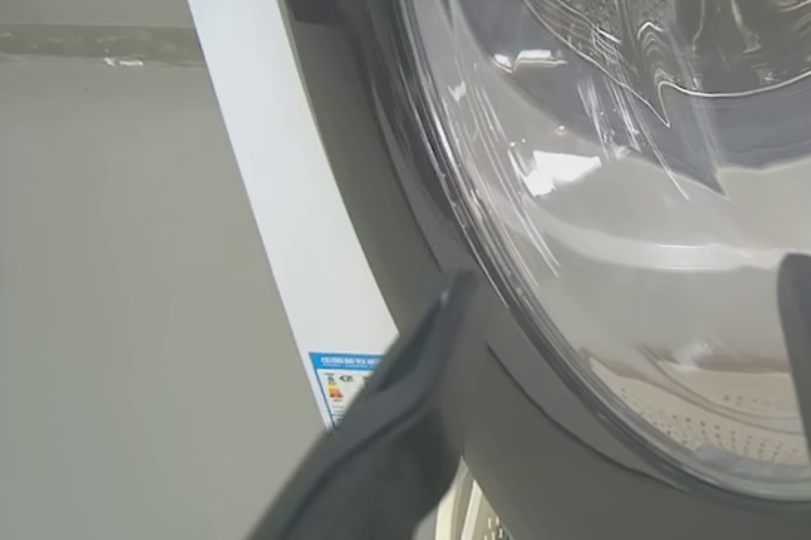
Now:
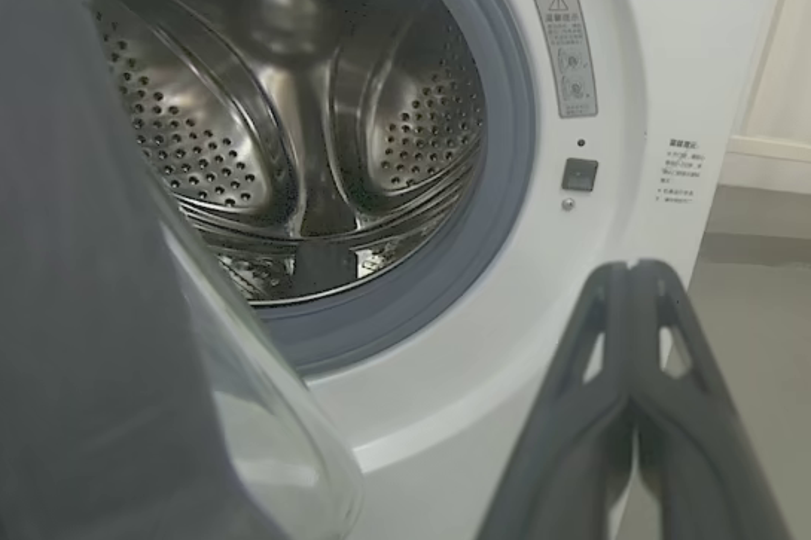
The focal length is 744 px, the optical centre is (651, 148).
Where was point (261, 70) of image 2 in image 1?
out of view
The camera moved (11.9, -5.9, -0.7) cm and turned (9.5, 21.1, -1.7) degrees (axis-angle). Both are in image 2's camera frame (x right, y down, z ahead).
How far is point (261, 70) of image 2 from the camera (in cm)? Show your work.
Same point in image 1: out of view, so can't triangulate
Estimated depth: about 64.4 cm
